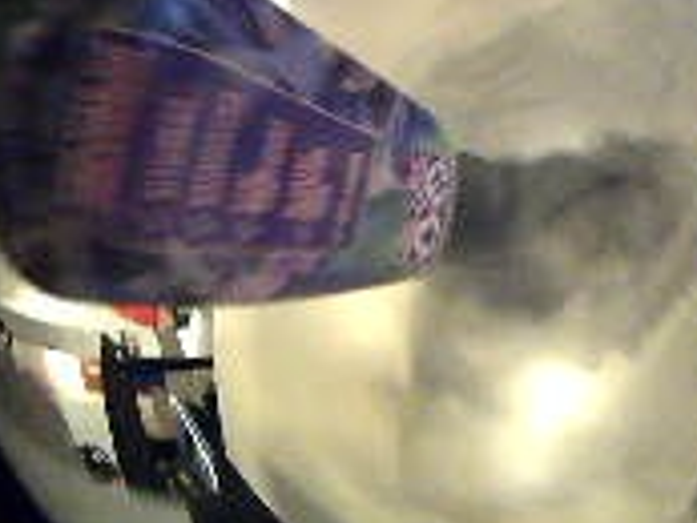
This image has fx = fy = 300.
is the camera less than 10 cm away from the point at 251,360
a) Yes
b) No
b) No
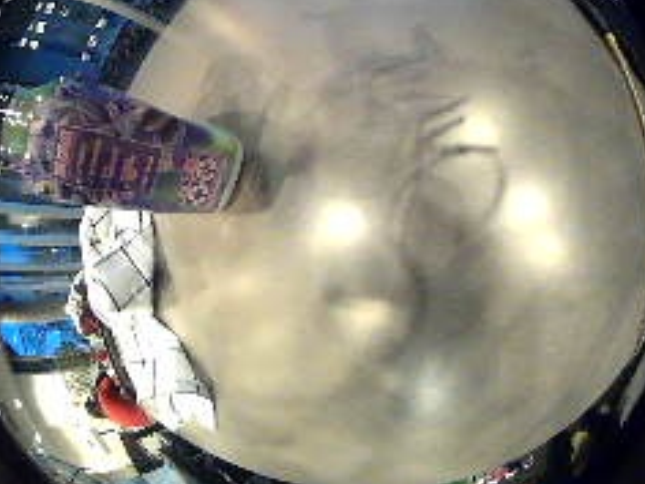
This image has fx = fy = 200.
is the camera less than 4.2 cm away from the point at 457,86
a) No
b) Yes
a) No
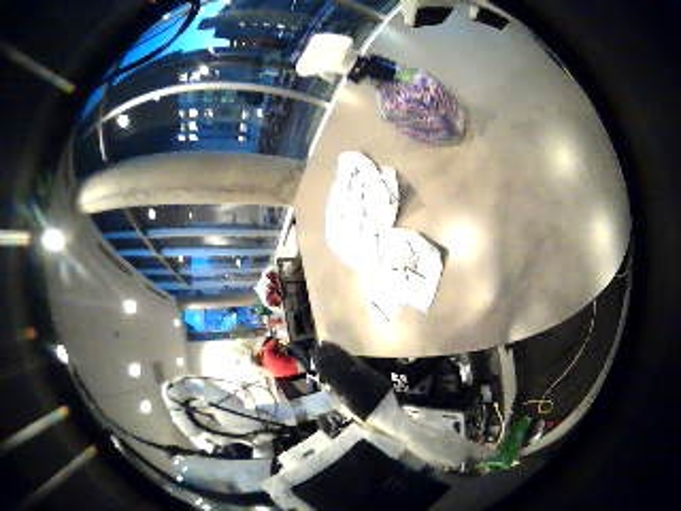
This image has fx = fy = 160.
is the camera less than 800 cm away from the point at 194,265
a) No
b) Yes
b) Yes
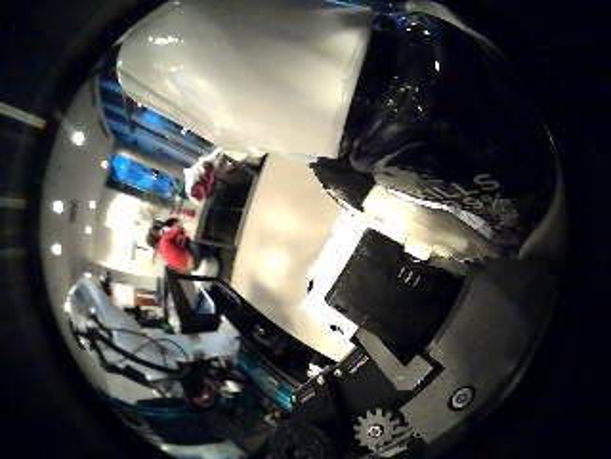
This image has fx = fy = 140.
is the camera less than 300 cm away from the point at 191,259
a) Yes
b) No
a) Yes
